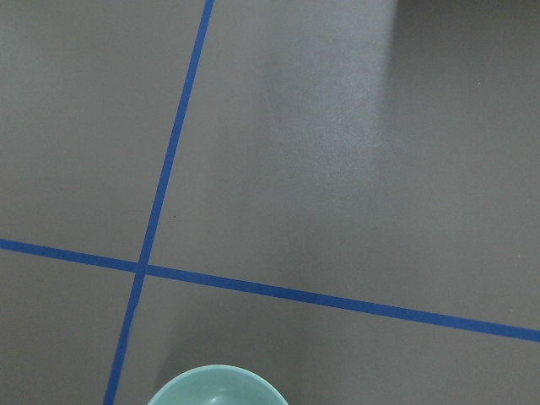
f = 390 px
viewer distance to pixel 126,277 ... 39.1 centimetres
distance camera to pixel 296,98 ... 42.4 centimetres
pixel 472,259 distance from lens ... 37.3 centimetres
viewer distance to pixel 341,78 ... 42.6 centimetres
